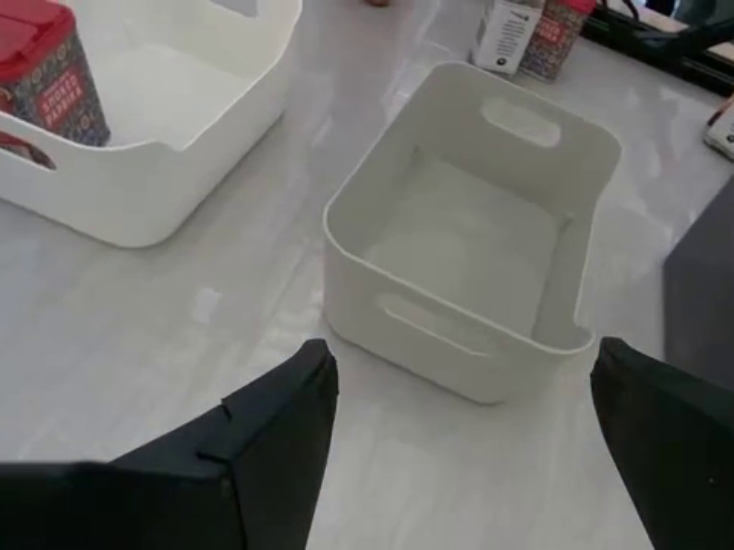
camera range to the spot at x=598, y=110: 49 cm
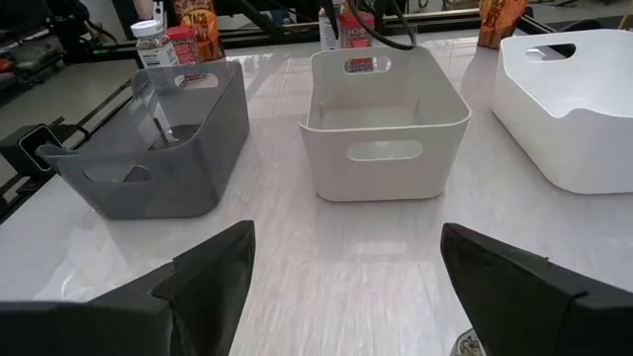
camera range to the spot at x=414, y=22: 71 cm
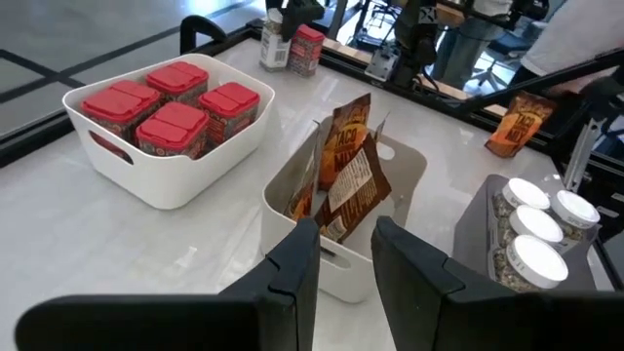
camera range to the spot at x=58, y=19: 235 cm
